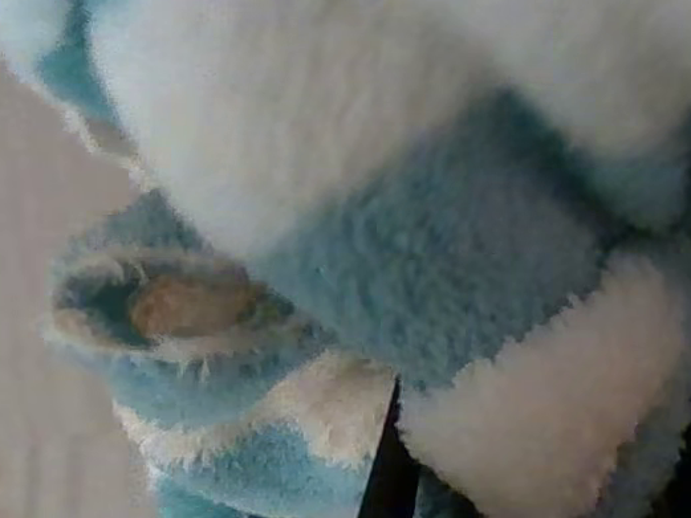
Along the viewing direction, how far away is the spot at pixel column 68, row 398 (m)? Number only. 0.31
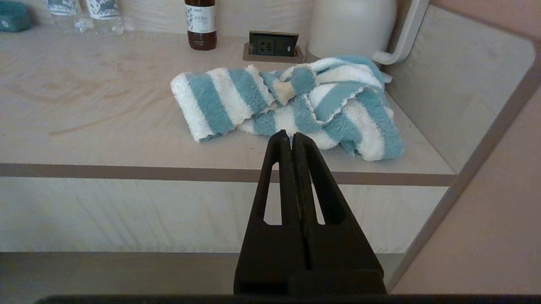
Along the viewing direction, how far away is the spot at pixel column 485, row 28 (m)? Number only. 0.32
